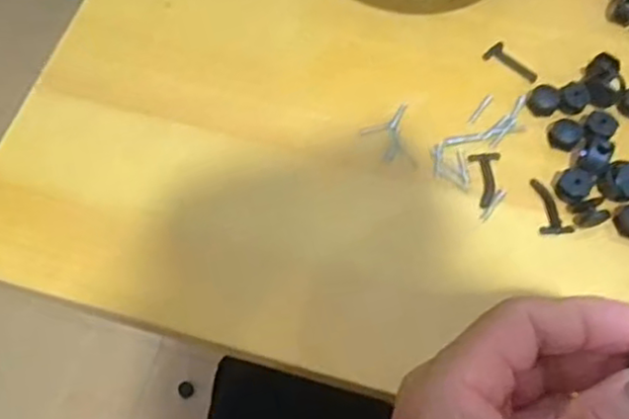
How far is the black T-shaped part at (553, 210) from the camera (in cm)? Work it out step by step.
Opposite edges: (530, 179), (567, 233)
Physical span ≈ 2.8 cm
Span in pixels = sqrt((567 - 530)^2 + (233 - 179)^2) = 65 px
Focal length ≈ 650 px
Distance from the camera = focal length * physical span / span in pixels = 650 * 2.8 / 65 = 28.0 cm
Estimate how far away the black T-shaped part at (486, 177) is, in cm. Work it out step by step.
Opposite edges: (481, 153), (486, 208)
Physical span ≈ 2.4 cm
Span in pixels = sqrt((486 - 481)^2 + (208 - 153)^2) = 55 px
Distance from the camera = focal length * physical span / span in pixels = 650 * 2.4 / 55 = 28.4 cm
